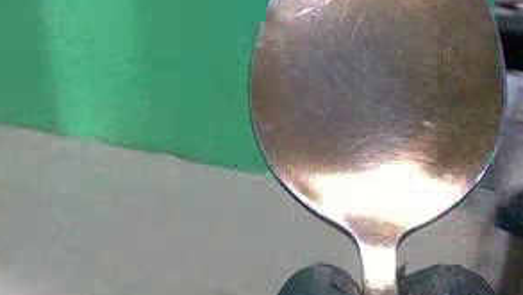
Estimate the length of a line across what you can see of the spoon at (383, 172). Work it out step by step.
True span ≈ 3.6 cm
Edge pixels: (255, 131), (461, 198)
Span in pixels = √((461 - 255)² + (198 - 131)²) = 217 px
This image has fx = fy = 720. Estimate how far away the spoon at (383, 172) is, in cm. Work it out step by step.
Depth = focal length · true span / span in pixels = 720 · 3.6 / 217 = 11.9 cm
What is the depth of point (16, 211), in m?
0.498
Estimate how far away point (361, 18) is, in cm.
12.0
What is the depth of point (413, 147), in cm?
11.9
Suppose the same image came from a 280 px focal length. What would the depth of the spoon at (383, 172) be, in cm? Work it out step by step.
Depth = focal length · true span / span in pixels = 280 · 3.6 / 217 = 4.6 cm
